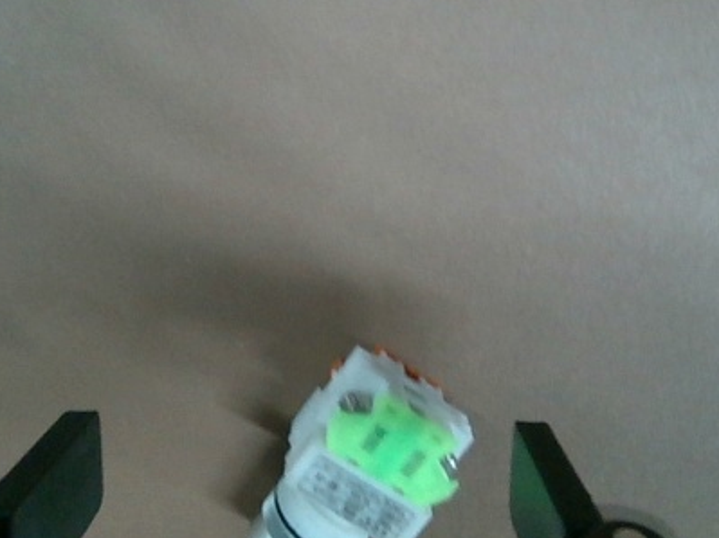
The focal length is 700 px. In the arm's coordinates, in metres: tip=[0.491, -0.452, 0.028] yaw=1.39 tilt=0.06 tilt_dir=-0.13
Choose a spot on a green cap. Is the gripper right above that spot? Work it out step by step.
Green cap: at (364, 468)
Spot straight below the gripper: (309, 448)
Offset right in the image ~ 0.013 m
Offset up in the image ~ -0.006 m
Image right, in the arm's axes = (cos(yaw), sin(yaw)) = (cos(1.39), sin(1.39)) = (0.180, 0.984)
Image up, in the arm's axes = (-sin(yaw), cos(yaw)) = (-0.984, 0.180)
Move = offset right * image right + offset up * image up = 0.013 * (0.180, 0.984) + (-0.006) * (-0.984, 0.180) = (0.008, 0.012) m
Target = tip + move = (0.491, -0.452) + (0.008, 0.012) = (0.499, -0.440) m
Length of the move = sqrt(0.008**2 + 0.012**2) = 0.014 m
Lined up (within 0.02 m)? 0.014 < 0.02, so yes
